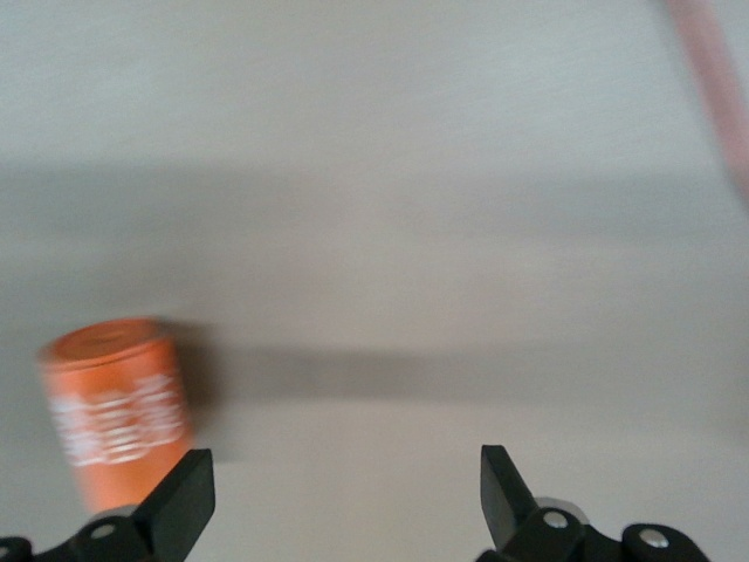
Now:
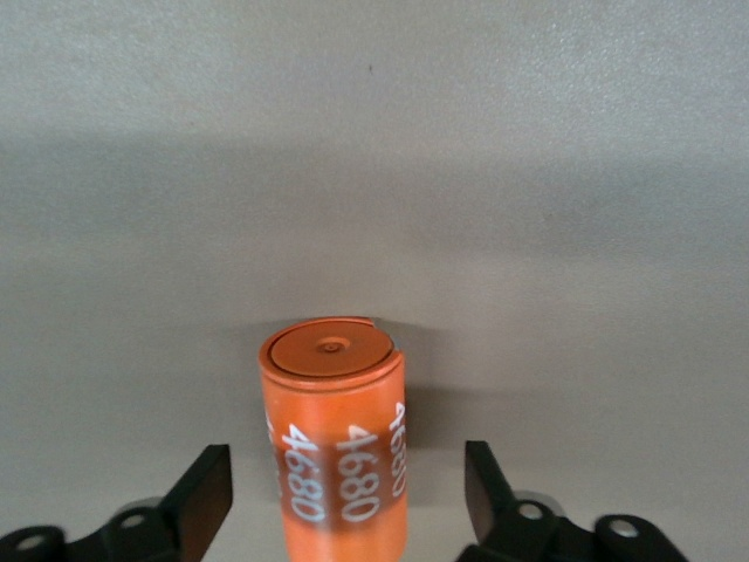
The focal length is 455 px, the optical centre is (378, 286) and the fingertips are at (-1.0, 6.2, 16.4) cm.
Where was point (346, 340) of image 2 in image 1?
[122, 332]
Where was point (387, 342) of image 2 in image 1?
[155, 331]
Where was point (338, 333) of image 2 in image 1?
[120, 328]
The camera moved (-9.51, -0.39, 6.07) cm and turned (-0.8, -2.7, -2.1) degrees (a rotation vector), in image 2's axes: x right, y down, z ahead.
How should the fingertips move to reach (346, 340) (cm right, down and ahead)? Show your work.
Same point in image 1: (122, 332)
Lens distortion: small
Without the rotation = (122, 332) rotated by (0.8, 2.7, 2.1) degrees = (148, 316)
Disparity in x = 148 − 346 = -198 px
Pixels from centre = 148 − 378 = -230 px
Depth = (focal length × move right − pixels from centre × move ahead) ÷ disparity = (455 × (-9.51) − (-230) × 6.07) ÷ (-198) = (-4327.05 − (-1396.1)) ÷ (-198) = -2930.95 ÷ (-198) = 14.8 cm
Right of the camera = (x − centre x) × depth ÷ focal length = (346 − 378) × 14.8 ÷ 455 = -1.0 cm
Down from the camera = (y − centre y) × depth ÷ focal length = (340 − 286) × 14.8 ÷ 455 = 1.8 cm
From the fingertips = (right, down, depth) − fingertips = (-1.0, 1.8, 14.8) − (-1.0, 6.2, 16.4) = (0.0, -4.4, -1.6) cm
Would closing now pinch that exact spot? no
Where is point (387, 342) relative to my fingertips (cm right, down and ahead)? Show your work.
Same point in image 1: (155, 331)
Lens distortion: small
Without the rotation = (155, 331) rotated by (0.8, 2.7, 2.1) degrees = (180, 316)
Disparity in x = 180 − 387 = -207 px
Pixels from centre = 180 − 378 = -198 px
Depth = (focal length × move right − pixels from centre × move ahead) ÷ disparity = (455 × (-9.51) − (-198) × 6.07) ÷ (-207) = (-4327.05 − (-1201.86)) ÷ (-207) = -3125.19 ÷ (-207) = 15.1 cm
Right of the camera = (x − centre x) × depth ÷ focal length = (387 − 378) × 15.1 ÷ 455 = 0.3 cm
Down from the camera = (y − centre y) × depth ÷ focal length = (342 − 286) × 15.1 ÷ 455 = 1.9 cm
From the fingertips = (right, down, depth) − fingertips = (0.3, 1.9, 15.1) − (-1.0, 6.2, 16.4) = (1.3, -4.3, -1.3) cm
Would closing now pinch that exact spot? no
